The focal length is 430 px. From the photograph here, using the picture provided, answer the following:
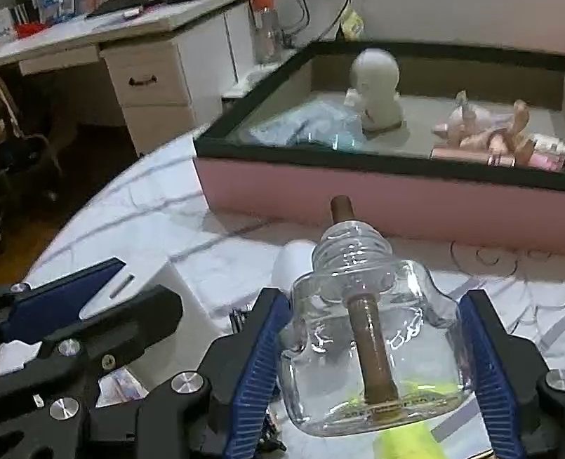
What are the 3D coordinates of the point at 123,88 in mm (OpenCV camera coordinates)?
(-502, -412, 1213)

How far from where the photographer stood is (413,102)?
407 mm

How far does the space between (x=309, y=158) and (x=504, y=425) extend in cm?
21.3

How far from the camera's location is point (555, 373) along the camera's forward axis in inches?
2.78

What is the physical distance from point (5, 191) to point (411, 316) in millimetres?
1986

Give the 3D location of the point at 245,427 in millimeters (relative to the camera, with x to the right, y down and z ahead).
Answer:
(-9, 39, 81)

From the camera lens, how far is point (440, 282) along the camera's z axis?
233 millimetres

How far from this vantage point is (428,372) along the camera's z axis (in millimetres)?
93

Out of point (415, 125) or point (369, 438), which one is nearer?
point (369, 438)

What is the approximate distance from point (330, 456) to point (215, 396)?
0.118 metres

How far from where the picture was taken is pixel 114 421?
0.078 metres

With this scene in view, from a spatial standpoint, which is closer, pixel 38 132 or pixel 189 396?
pixel 189 396

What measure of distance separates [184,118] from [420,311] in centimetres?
119.1

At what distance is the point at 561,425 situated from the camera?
0.198 ft

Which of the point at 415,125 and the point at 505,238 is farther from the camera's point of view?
the point at 415,125

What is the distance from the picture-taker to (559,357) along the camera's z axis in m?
0.175

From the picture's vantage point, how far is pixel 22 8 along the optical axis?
74.62 inches

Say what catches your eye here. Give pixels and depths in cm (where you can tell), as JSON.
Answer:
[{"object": "clear glass bottle", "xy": [375, 354]}, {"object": "white figurine", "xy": [375, 89], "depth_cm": 34.7}, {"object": "small doll", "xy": [486, 138], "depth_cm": 27.1}, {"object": "pink tray", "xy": [408, 205], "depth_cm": 25.4}]
